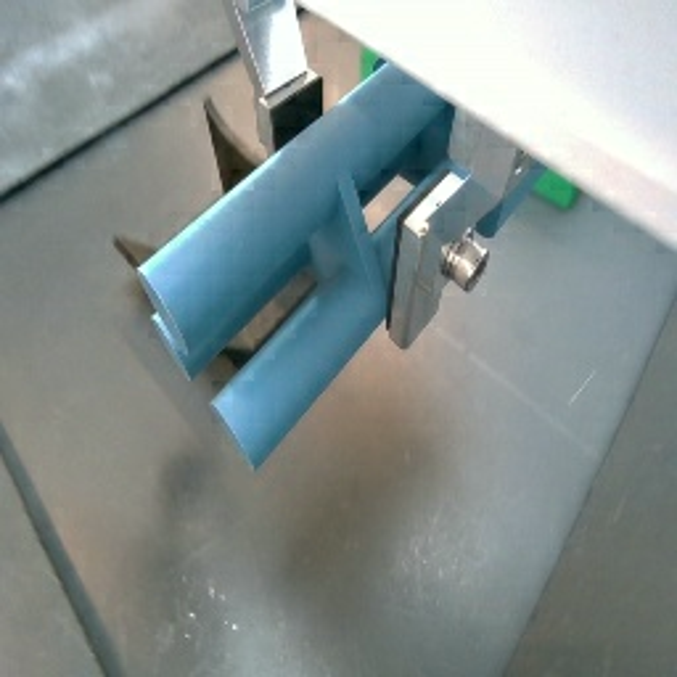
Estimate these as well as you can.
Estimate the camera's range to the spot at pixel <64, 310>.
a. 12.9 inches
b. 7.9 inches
a. 12.9 inches
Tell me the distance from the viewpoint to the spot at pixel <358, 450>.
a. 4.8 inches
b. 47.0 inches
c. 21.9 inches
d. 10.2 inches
d. 10.2 inches
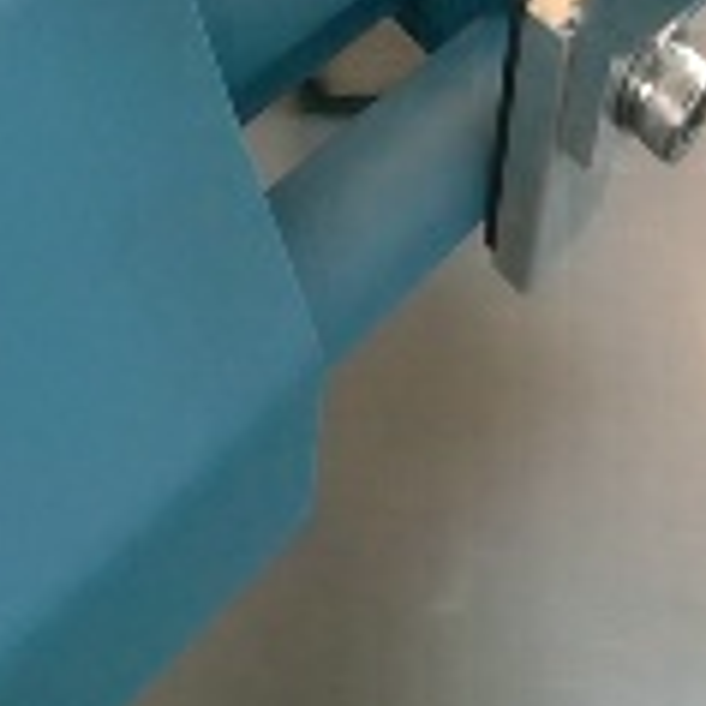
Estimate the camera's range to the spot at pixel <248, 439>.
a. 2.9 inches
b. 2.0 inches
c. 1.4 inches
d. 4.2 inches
d. 4.2 inches
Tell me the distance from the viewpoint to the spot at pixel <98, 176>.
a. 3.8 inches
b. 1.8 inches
a. 3.8 inches
